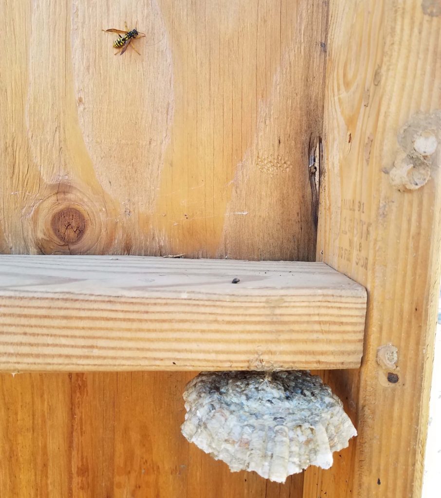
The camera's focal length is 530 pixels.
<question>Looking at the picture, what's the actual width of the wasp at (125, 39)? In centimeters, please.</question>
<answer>2.4 cm</answer>
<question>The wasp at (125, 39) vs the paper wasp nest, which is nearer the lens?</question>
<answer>The paper wasp nest</answer>
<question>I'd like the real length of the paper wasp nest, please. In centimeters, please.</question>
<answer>8.0 cm</answer>
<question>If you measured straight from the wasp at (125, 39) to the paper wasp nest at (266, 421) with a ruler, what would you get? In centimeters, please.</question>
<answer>21.9 cm</answer>
